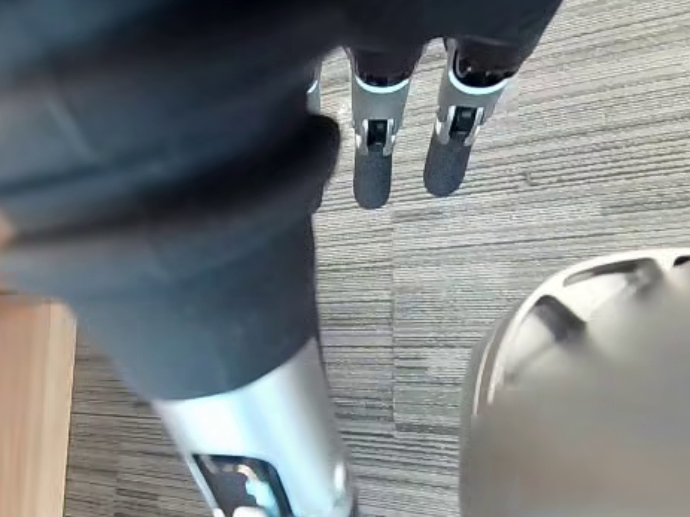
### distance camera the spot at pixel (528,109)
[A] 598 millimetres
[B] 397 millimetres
A

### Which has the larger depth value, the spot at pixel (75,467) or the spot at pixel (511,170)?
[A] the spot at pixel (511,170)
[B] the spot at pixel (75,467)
B

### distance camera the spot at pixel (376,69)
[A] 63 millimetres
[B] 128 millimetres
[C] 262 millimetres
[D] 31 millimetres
B

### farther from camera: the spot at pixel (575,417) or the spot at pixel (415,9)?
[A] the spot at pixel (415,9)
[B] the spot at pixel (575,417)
B

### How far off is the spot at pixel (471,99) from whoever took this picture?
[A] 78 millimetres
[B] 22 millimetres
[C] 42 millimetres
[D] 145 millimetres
D

